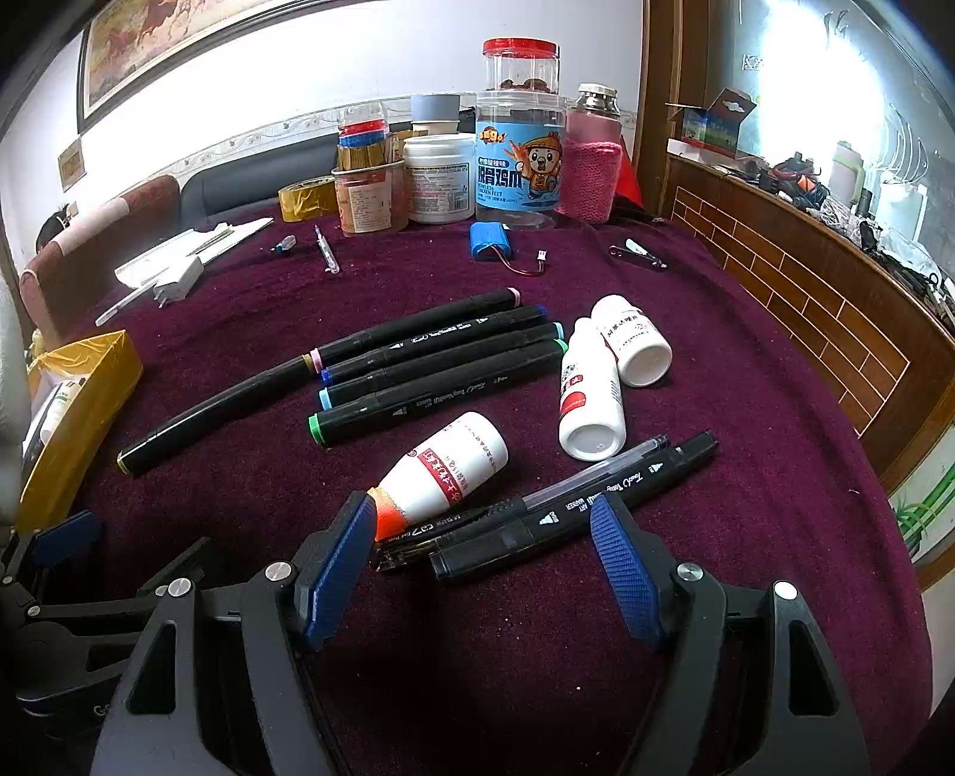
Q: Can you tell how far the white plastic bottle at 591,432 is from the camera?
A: Roughly 5.8 inches from the viewpoint.
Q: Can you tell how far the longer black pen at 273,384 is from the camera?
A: Roughly 7.4 inches from the viewpoint.
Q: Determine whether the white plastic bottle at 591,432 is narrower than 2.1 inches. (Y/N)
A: Y
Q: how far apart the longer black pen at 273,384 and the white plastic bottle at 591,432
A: They're about 6.7 inches apart.
